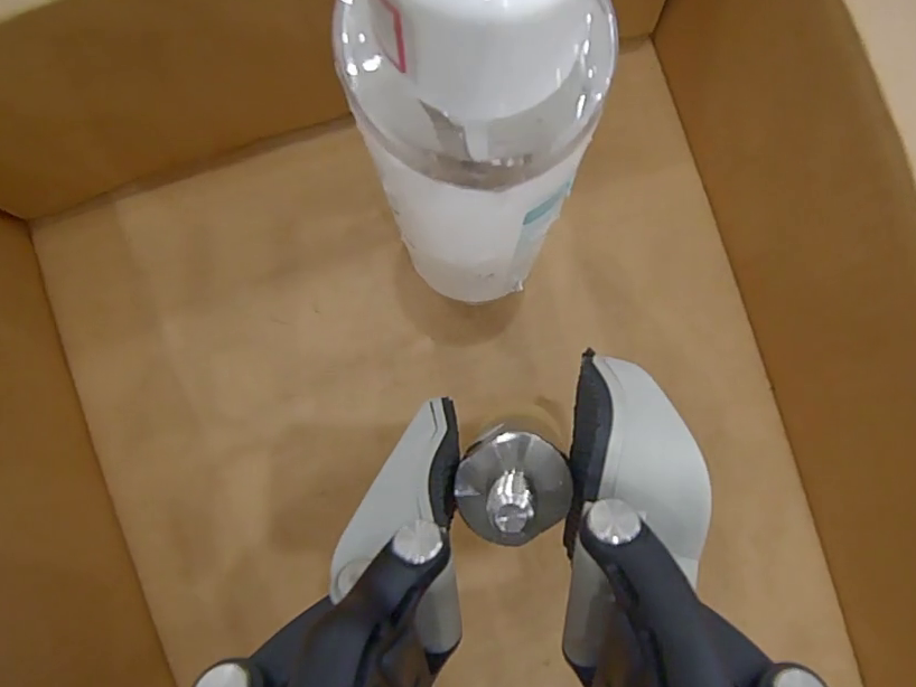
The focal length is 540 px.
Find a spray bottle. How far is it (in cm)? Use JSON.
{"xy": [476, 27], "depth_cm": 5.4}
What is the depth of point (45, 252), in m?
0.155
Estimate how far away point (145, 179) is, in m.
0.155
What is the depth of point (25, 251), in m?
0.152
